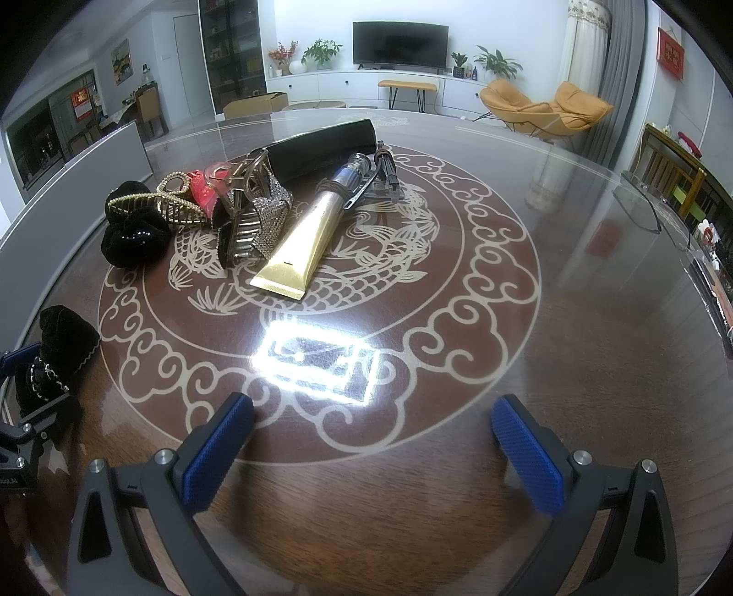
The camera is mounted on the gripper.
Prompt: Check whether the distance from the camera to the point at (498, 538) is below 0.05 metres. Return a boolean.
Response: false

Prompt: Compared with the point at (369, 342), is the point at (407, 234) closer to the camera? Return a boolean.
Response: false

Prompt: Tell me how far into the scene the point at (208, 121) sits, measured from the camera.
Response: 2.451 metres

Prompt: Can you tell how far the point at (329, 543) is from the camera?
Response: 0.082 metres

Prompt: how much farther is the point at (402, 106) compared to the point at (309, 464)
Response: 1.905 metres

